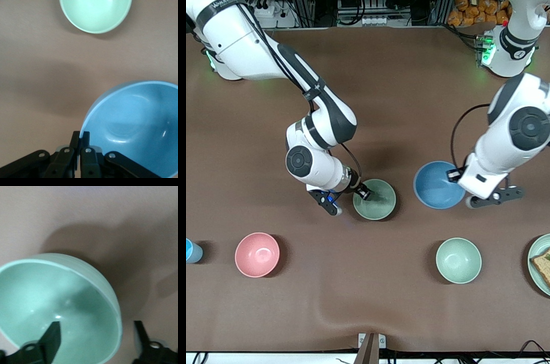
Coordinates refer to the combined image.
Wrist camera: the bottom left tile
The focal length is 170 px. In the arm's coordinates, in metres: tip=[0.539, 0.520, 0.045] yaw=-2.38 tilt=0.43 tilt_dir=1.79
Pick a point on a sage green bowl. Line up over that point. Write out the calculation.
Sage green bowl: at (51, 308)
Going straight down, the gripper lands at: (104, 307)
Gap right in the picture ≈ -0.068 m
Gap up in the picture ≈ -0.014 m
Picture right, in the arm's axes = (cos(yaw), sin(yaw)) = (cos(-2.38), sin(-2.38)) = (-0.724, -0.690)
Picture up, in the arm's axes = (-sin(yaw), cos(yaw)) = (0.690, -0.724)
Move = gap right × picture right + gap up × picture up = -0.068 × (-0.724, -0.690) + (-0.014) × (0.690, -0.724) = (0.040, 0.057) m
New position = tip + move = (0.539, 0.520) + (0.040, 0.057) = (0.579, 0.577) m
Length of the move = √(0.040² + 0.057²) = 0.070 m
Lined up before moving (within 0.02 m)? 0.070 ≥ 0.02, so no
